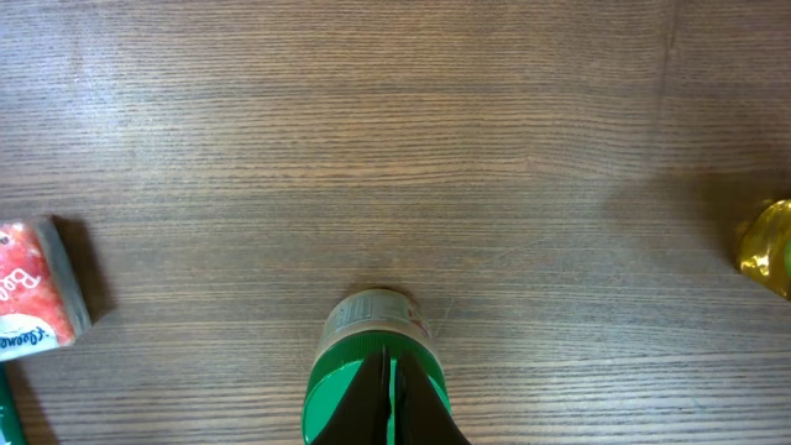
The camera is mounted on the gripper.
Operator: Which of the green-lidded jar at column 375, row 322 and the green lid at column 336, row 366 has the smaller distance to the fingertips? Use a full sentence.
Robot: Comparing the green-lidded jar at column 375, row 322 with the green lid at column 336, row 366, the fingertips are nearer to the green lid.
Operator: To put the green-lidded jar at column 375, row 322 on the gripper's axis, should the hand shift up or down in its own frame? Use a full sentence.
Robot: In the gripper frame, the vertical direction toward the green-lidded jar at column 375, row 322 is down.
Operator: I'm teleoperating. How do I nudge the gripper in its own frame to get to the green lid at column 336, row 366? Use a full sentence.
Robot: In the end effector's own frame, reaching the green lid at column 336, row 366 takes a move of 0.9 inches to the left, 2.2 inches down and 2.3 inches forward.
